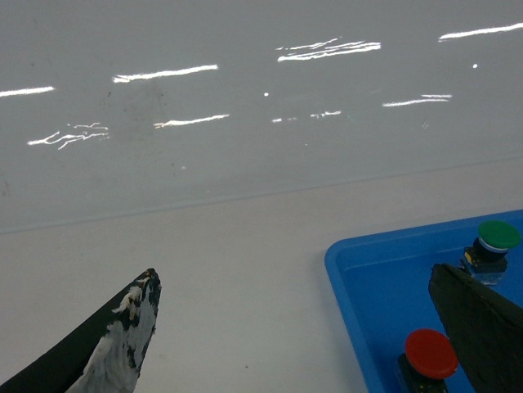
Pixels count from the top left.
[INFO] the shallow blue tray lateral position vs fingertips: Right 5.0 in
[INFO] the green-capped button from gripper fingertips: 13.0 in
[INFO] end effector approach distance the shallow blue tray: 9.2 in
